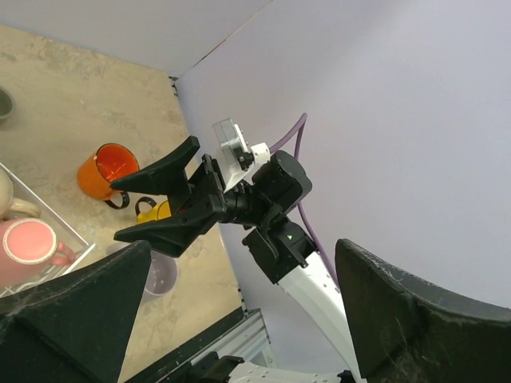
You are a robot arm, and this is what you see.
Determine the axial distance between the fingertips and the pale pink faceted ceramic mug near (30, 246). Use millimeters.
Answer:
approximately 125 mm
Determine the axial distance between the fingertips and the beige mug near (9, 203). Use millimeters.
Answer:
approximately 180 mm
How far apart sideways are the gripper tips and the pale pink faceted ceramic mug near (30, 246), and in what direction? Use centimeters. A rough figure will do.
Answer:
left 27 cm
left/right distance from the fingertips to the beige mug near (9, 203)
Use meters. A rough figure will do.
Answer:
left 0.31 m
